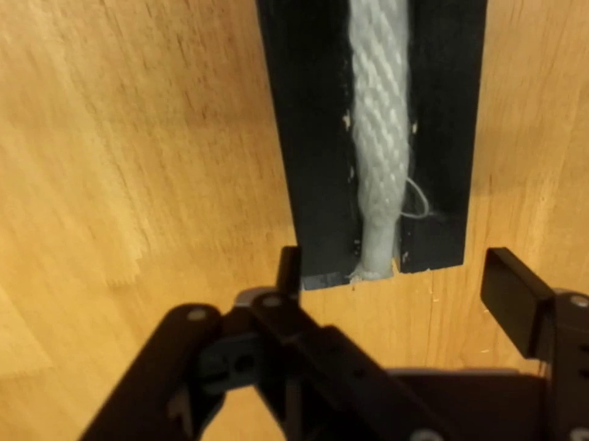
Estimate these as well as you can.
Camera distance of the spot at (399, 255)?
Roughly 180 mm.
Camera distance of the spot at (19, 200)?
Roughly 225 mm.
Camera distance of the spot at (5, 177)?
Roughly 218 mm.
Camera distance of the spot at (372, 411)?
Roughly 73 mm.
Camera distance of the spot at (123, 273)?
Roughly 253 mm.
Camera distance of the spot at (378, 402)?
Roughly 75 mm.
